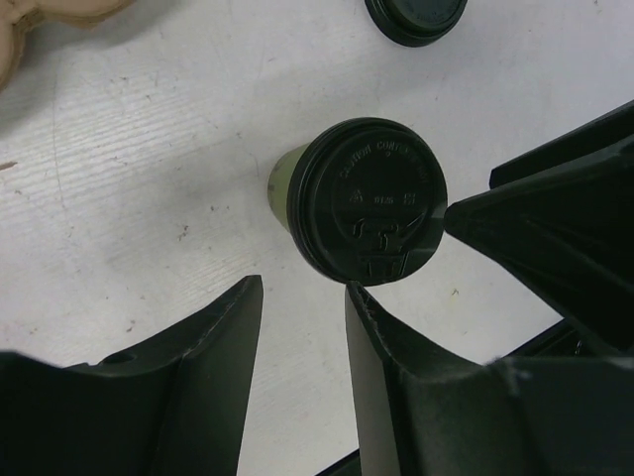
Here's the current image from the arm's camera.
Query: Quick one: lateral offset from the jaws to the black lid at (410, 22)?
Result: 0.073 meters right
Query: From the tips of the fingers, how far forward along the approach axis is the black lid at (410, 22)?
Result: around 0.232 meters
